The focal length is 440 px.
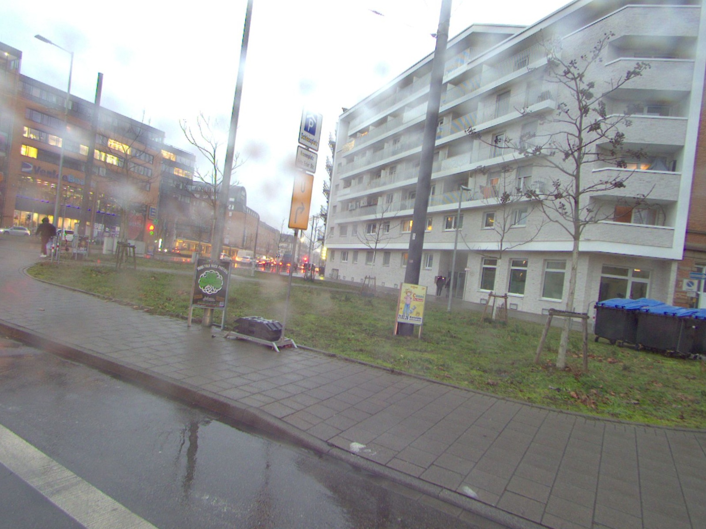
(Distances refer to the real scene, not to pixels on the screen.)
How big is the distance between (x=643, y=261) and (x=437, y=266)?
50.7 feet

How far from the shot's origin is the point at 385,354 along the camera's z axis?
25.7 ft

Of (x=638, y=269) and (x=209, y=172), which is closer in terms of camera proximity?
(x=209, y=172)

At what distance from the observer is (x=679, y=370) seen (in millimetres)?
10367

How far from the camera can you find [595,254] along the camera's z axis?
24741 mm

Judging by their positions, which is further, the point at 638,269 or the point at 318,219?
the point at 638,269

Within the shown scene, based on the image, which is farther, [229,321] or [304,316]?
[304,316]

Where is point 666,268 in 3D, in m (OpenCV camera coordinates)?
(16.96, 0.21, 24.09)

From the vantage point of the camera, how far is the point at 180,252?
73.7 metres

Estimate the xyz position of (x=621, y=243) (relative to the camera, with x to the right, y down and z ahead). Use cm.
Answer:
(1417, -107, 2345)

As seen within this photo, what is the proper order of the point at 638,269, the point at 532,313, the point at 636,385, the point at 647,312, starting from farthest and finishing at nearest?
the point at 532,313 > the point at 638,269 > the point at 647,312 > the point at 636,385

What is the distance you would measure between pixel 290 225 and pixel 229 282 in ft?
7.00

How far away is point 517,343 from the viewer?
11391 millimetres

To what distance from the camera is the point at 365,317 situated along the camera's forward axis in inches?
501

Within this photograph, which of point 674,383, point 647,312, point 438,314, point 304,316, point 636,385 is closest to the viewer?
point 636,385

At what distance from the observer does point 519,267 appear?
29409 mm

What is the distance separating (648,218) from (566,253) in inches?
176

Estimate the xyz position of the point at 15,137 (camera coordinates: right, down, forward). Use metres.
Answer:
(-58.90, -21.32, 74.80)

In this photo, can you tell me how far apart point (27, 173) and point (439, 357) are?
303ft

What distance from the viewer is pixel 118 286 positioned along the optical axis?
1259cm

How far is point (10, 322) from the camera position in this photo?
6766 mm

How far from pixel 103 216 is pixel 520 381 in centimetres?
3354

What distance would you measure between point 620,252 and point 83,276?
24.9 meters
